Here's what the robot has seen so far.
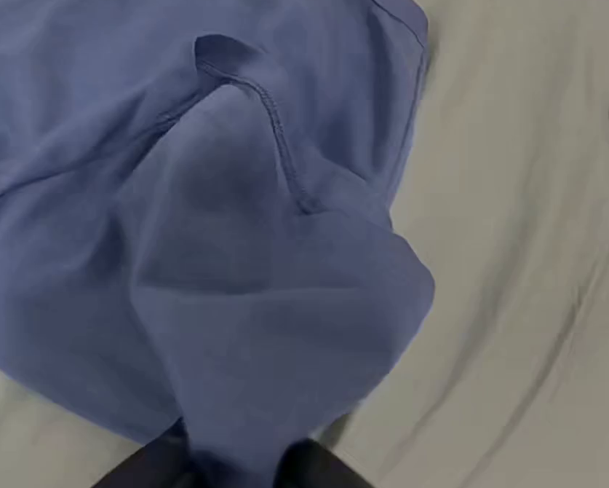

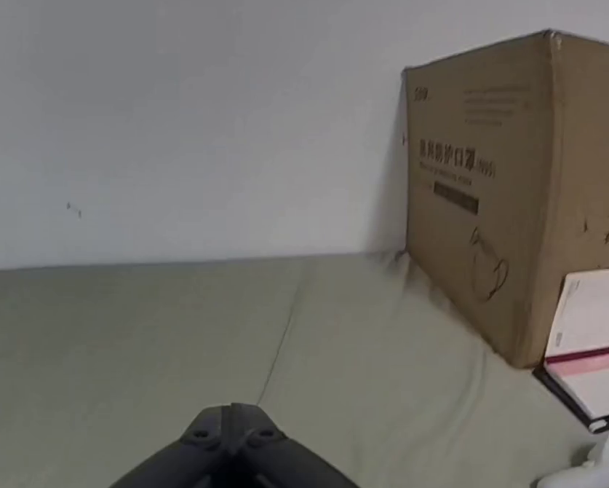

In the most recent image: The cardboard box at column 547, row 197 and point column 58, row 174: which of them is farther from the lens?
point column 58, row 174

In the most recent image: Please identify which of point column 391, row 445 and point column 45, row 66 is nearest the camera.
point column 391, row 445

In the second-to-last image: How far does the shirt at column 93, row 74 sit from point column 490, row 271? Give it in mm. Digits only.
204

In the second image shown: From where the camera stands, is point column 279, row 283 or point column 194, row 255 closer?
point column 279, row 283

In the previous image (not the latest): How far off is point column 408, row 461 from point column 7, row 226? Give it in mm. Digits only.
186

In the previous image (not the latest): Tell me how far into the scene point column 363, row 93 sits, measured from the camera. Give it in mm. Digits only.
182

